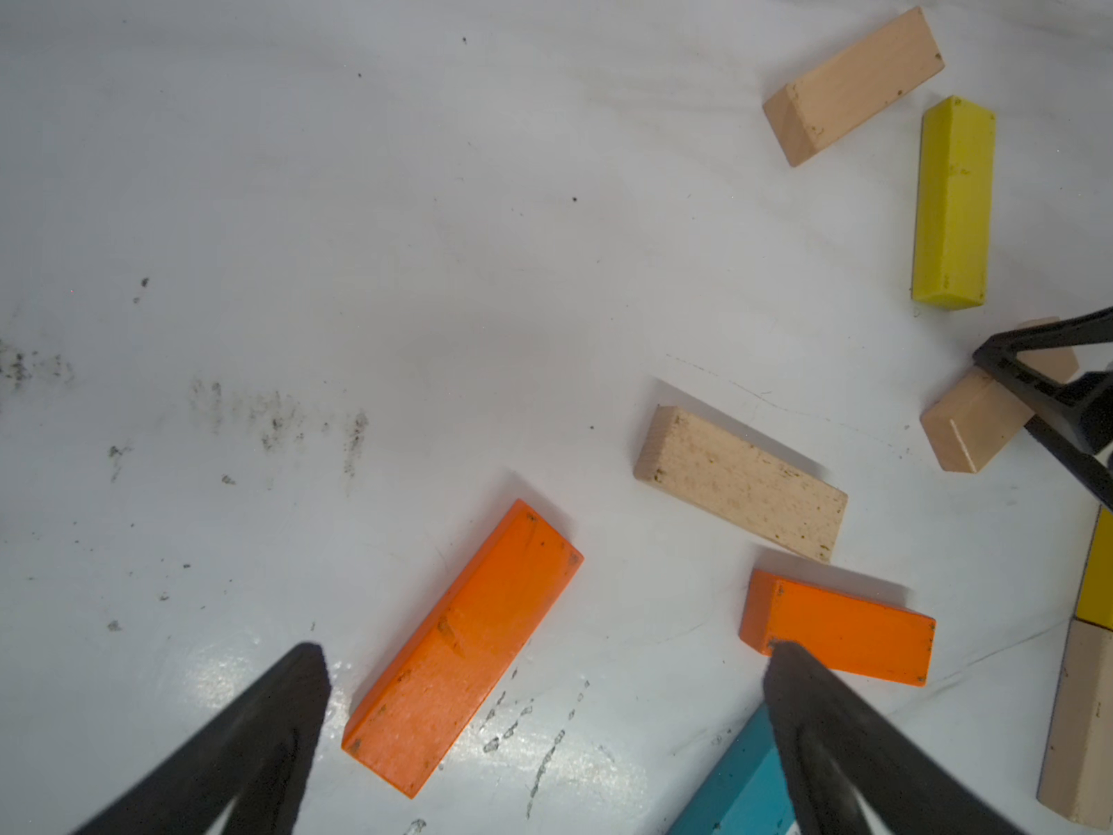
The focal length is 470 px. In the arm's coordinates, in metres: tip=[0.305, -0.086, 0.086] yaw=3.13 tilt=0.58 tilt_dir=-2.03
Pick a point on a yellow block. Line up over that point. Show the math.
Yellow block: at (951, 181)
Where the gripper would land: (497, 578)
Offset right in the picture ~ 0.209 m
Offset up in the picture ~ 0.152 m
Picture right, in the arm's axes = (cos(yaw), sin(yaw)) = (cos(3.13), sin(3.13)) = (-1.000, 0.012)
Picture up, in the arm's axes = (-sin(yaw), cos(yaw)) = (-0.012, -1.000)
Move = offset right * picture right + offset up * picture up = 0.209 * (-1.000, 0.012) + 0.152 * (-0.012, -1.000) = (-0.211, -0.149) m
New position = tip + move = (0.305, -0.086) + (-0.211, -0.149) = (0.094, -0.235) m
Distance to move = sqrt((-0.211)**2 + (-0.149)**2) = 0.258 m
Lined up to begin with (within 0.02 m)? 0.258 >= 0.02, so no
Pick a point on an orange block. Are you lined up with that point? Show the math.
Orange block: at (413, 714)
Where the gripper would land: (497, 578)
Offset right in the picture ~ -0.026 m
Offset up in the picture ~ -0.037 m
Picture right, in the arm's axes = (cos(yaw), sin(yaw)) = (cos(3.13), sin(3.13)) = (-1.000, 0.012)
Picture up, in the arm's axes = (-sin(yaw), cos(yaw)) = (-0.012, -1.000)
Move = offset right * picture right + offset up * picture up = -0.026 * (-1.000, 0.012) + (-0.037) * (-0.012, -1.000) = (0.026, 0.037) m
New position = tip + move = (0.305, -0.086) + (0.026, 0.037) = (0.331, -0.049) m
Distance to move = sqrt(0.026**2 + 0.037**2) = 0.045 m
Lined up (within 0.02 m)? 0.045 >= 0.02, so no
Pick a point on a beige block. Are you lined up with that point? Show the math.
Beige block: at (696, 462)
Where the gripper would land: (497, 578)
Offset right in the picture ~ 0.076 m
Offset up in the picture ~ 0.035 m
Picture right, in the arm's axes = (cos(yaw), sin(yaw)) = (cos(3.13), sin(3.13)) = (-1.000, 0.012)
Picture up, in the arm's axes = (-sin(yaw), cos(yaw)) = (-0.012, -1.000)
Move = offset right * picture right + offset up * picture up = 0.076 * (-1.000, 0.012) + 0.035 * (-0.012, -1.000) = (-0.076, -0.034) m
New position = tip + move = (0.305, -0.086) + (-0.076, -0.034) = (0.229, -0.120) m
Distance to move = sqrt((-0.076)**2 + (-0.034)**2) = 0.083 m
Lined up (within 0.02 m)? 0.083 >= 0.02, so no
